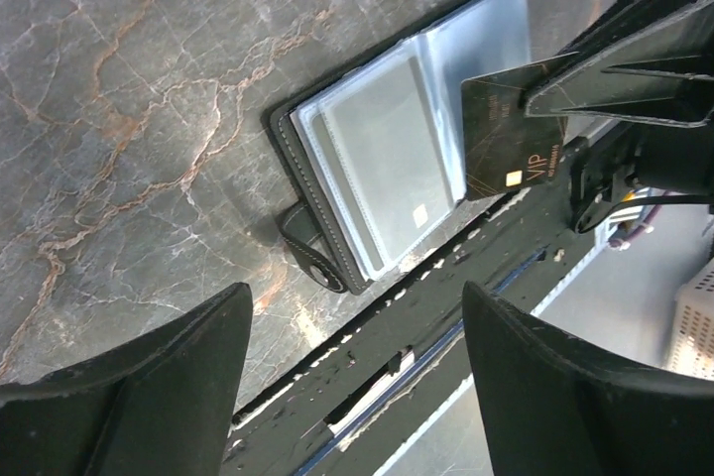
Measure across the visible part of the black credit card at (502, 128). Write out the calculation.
Real span ≈ 5.4 cm
Opposite edges: (463, 130), (565, 126)
Span in the image = √((565 - 463)² + (130 - 126)²) = 102 px
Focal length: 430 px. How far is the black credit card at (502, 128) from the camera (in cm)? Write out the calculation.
Distance = focal length · real span / span in the image = 430 · 5.4 / 102 = 22.8 cm
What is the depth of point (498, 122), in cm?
21.2
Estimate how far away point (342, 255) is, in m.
0.205
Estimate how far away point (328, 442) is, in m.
0.252
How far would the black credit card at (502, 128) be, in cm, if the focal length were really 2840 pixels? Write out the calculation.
Distance = focal length · real span / span in the image = 2840 · 5.4 / 102 = 150.4 cm
